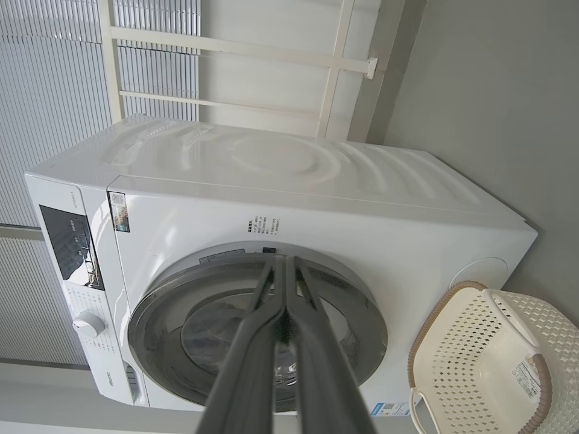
depth at the washing machine located at column 312, row 198: 19.6 inches
range the washing machine located at column 312, row 198 to point column 474, row 314: 15.0 inches
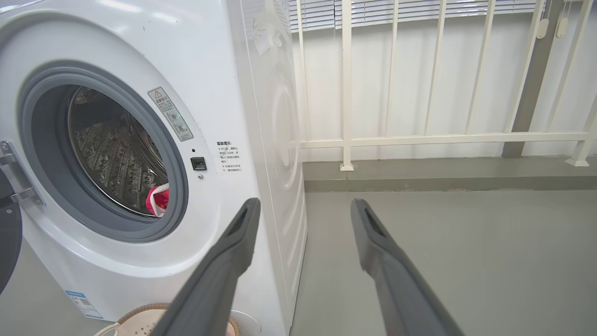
depth at the white railing located at column 420, row 138: 47.5 inches
range the white railing located at column 420, row 138 to the low grey kerb located at column 420, row 174: 7.8 inches
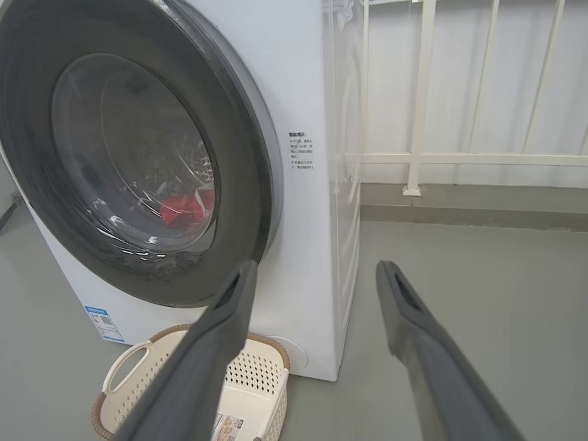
depth at the grey lip located at column 276, row 178: 15.6 inches
range point column 334, row 253 to the grey lip located at column 276, row 178: 6.3 inches
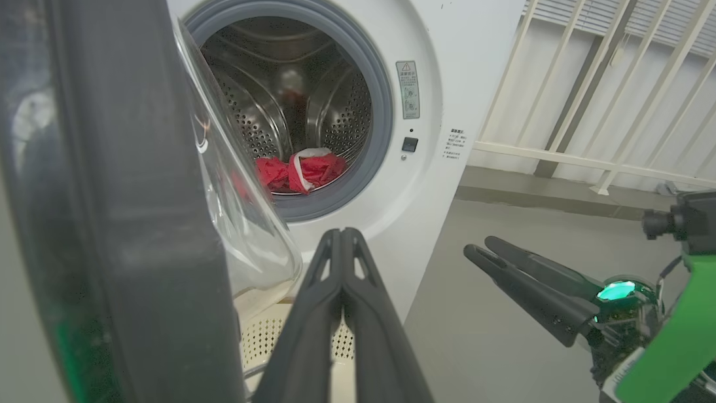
depth at point column 675, row 142: 64.1 inches
range point column 605, row 196 to the white railing located at column 609, row 88: 21.2 inches
